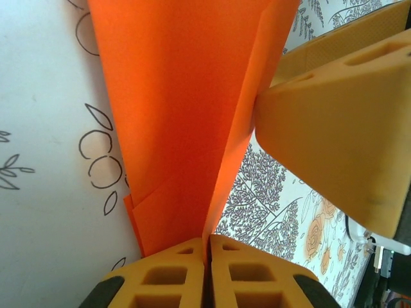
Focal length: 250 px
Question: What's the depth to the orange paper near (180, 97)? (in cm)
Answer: 8 centimetres

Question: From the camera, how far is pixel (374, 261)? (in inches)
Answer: 13 inches

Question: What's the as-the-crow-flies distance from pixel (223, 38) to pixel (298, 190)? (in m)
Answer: 0.11 metres

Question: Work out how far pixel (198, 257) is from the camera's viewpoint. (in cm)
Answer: 7 centimetres

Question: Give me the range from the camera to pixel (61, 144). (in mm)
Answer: 62 millimetres

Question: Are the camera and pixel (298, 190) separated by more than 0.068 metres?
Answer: Yes

